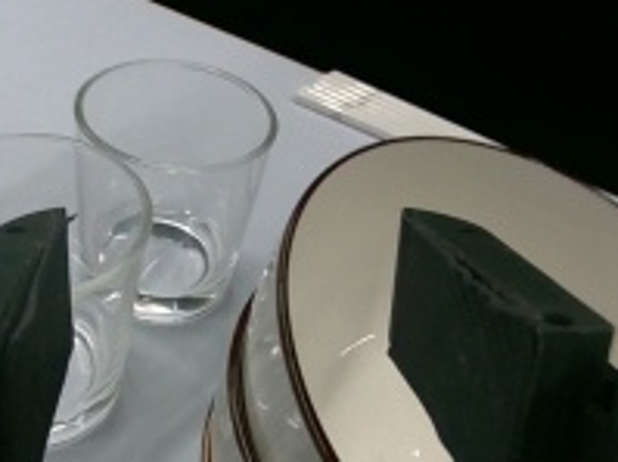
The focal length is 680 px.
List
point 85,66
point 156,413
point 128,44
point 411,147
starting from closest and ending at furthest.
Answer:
point 411,147
point 156,413
point 85,66
point 128,44

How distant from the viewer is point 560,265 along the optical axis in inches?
7.84

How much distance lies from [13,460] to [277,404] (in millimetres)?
61

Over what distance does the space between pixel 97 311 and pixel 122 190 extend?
45 mm

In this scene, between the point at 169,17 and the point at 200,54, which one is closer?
the point at 200,54

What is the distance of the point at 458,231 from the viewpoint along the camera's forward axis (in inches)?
3.86

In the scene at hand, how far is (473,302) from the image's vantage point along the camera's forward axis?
0.086m

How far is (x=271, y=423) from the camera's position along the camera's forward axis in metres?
0.126

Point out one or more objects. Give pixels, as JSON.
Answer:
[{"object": "top bowl", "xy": [358, 289]}]

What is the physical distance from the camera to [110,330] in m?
0.200

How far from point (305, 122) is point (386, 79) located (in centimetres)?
74.5

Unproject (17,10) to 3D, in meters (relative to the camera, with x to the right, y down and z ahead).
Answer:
(-0.204, -0.156, 0.442)

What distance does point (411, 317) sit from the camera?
0.331 feet

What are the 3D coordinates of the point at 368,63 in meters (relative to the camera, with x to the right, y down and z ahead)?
(0.091, -0.273, 1.126)

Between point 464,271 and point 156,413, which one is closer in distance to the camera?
point 464,271

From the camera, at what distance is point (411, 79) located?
1.095m

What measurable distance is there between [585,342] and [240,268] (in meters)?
0.241

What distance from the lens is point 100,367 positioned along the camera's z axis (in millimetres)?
214
